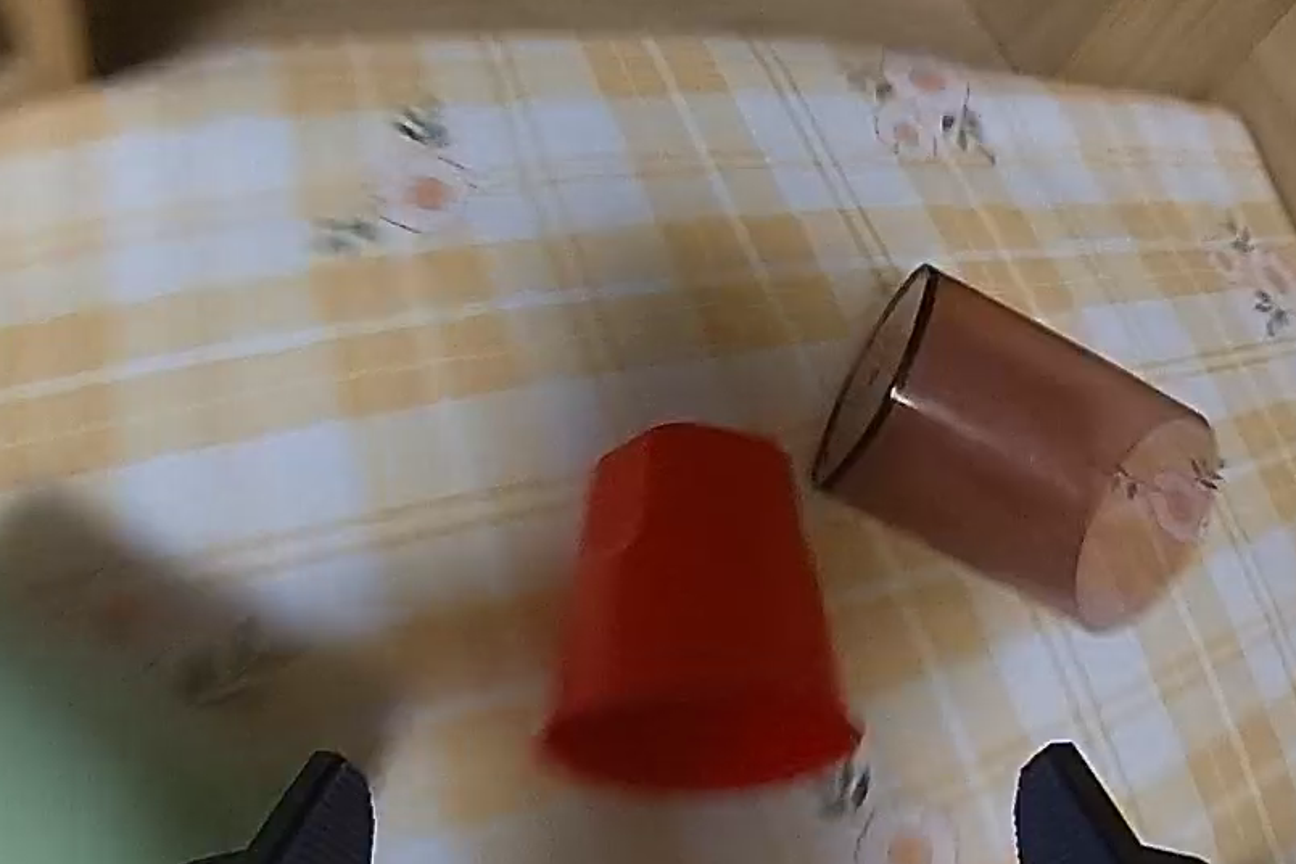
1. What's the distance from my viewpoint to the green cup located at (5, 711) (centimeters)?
It's roughly 13 centimeters from the lens.
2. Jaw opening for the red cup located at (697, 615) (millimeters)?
About 53 millimeters.
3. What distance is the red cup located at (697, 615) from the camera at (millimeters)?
Approximately 182 millimeters.
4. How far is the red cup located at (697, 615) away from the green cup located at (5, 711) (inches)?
Somewhere around 5 inches.
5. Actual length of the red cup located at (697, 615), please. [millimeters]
Maybe 82 millimeters.
